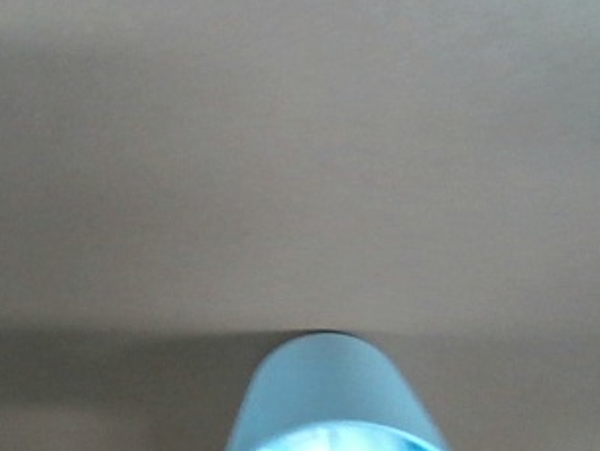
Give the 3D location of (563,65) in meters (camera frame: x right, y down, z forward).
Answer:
(0.081, -0.048, 0.247)

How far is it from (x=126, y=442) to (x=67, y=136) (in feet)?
0.384

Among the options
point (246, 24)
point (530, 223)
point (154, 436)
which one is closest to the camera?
point (246, 24)

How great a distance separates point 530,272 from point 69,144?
0.161 m

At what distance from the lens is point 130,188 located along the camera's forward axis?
0.833 feet

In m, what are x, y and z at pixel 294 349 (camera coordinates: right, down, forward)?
(-0.002, 0.043, 0.262)

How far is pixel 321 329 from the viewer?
27.1 centimetres

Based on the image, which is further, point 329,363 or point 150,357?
point 150,357

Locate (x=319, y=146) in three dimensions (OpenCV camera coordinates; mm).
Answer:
(6, -25, 252)

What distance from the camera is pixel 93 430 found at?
0.921ft

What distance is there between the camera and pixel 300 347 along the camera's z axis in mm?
262

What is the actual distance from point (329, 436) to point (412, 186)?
88mm

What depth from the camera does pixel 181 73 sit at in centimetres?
24.4

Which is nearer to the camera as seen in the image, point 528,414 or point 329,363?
point 329,363

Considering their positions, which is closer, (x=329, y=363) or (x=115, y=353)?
(x=329, y=363)

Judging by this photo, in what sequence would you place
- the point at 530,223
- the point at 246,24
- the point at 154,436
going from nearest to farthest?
1. the point at 246,24
2. the point at 530,223
3. the point at 154,436

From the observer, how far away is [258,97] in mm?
247

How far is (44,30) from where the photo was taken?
0.785 feet

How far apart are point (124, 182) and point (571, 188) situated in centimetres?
14.7

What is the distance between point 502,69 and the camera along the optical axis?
247 millimetres

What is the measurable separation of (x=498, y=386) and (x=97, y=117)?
0.170m

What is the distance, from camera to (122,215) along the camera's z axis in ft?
0.842

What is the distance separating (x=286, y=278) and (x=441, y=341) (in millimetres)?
60
